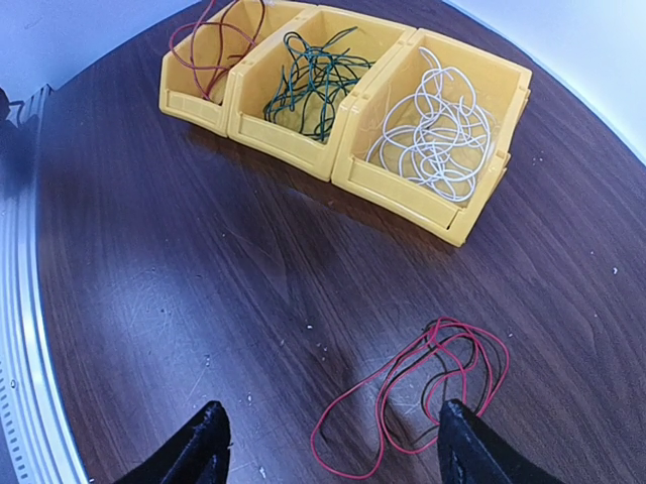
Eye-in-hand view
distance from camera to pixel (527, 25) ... 36.6 cm.
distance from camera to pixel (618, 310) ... 23.1 cm.
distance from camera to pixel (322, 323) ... 26.3 cm.
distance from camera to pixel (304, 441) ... 22.6 cm.
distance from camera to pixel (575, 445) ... 19.2 cm.
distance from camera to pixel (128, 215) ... 33.0 cm.
